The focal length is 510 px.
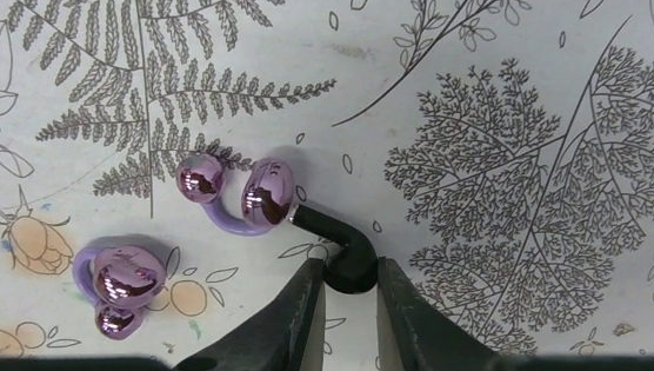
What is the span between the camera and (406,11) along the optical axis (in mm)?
127

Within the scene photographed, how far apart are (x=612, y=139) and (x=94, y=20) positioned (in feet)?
0.46

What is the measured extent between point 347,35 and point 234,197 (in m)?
0.05

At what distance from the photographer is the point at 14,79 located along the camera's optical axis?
13.1 centimetres

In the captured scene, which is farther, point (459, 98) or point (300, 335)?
point (459, 98)

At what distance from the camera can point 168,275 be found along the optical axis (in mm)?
152

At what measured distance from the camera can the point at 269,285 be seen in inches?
6.09

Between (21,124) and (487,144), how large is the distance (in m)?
0.12

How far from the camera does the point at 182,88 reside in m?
0.13

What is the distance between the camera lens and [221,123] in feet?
0.45

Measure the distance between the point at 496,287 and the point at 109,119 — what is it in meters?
0.12

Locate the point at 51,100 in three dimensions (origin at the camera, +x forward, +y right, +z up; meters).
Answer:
(0.133, -0.070, 0.021)

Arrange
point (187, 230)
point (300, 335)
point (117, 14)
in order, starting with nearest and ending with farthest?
point (300, 335)
point (117, 14)
point (187, 230)

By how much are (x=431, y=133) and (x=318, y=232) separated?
0.138 feet

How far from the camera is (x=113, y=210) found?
0.474 feet

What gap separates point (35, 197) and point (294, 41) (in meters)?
0.08

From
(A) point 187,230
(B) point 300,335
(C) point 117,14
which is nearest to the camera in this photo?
(B) point 300,335

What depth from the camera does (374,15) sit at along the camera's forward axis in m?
0.13

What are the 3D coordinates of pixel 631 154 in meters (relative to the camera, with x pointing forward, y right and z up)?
(0.143, 0.088, 0.009)

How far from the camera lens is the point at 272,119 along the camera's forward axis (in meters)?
0.14

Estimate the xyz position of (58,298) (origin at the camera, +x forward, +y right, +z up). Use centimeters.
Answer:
(15.5, -8.1, -3.4)

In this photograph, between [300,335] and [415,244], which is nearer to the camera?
[300,335]

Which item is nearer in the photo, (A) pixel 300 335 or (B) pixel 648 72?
(A) pixel 300 335
